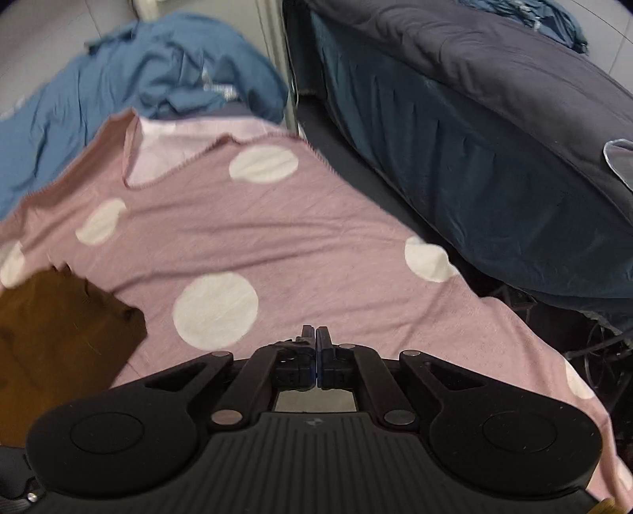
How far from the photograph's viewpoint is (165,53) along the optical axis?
0.331 m

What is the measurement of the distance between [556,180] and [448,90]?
31.2cm

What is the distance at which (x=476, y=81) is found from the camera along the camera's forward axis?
0.452m

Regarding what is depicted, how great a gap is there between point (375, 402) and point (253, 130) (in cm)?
32.5

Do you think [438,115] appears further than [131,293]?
Yes

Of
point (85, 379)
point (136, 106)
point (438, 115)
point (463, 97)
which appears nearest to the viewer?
point (85, 379)

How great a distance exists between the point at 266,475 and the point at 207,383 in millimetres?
35

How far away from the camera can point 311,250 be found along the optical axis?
0.242m

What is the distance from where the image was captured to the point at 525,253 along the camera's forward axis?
1.749ft

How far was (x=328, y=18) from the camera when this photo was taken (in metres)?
0.747

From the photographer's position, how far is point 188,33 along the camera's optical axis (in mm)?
333

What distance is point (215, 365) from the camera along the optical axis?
0.078 metres

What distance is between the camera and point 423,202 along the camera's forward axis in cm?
83.5

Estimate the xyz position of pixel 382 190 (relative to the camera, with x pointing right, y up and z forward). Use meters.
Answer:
(0.233, 0.239, 1.004)

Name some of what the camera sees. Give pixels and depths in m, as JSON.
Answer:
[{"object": "dark mattress", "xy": [474, 138], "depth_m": 0.542}, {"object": "blue bedding", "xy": [131, 79], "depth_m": 0.340}]

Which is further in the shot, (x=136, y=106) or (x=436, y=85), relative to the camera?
(x=436, y=85)

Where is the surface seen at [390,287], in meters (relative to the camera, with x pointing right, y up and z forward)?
(0.058, -0.023, 0.225)

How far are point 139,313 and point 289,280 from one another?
0.133 meters
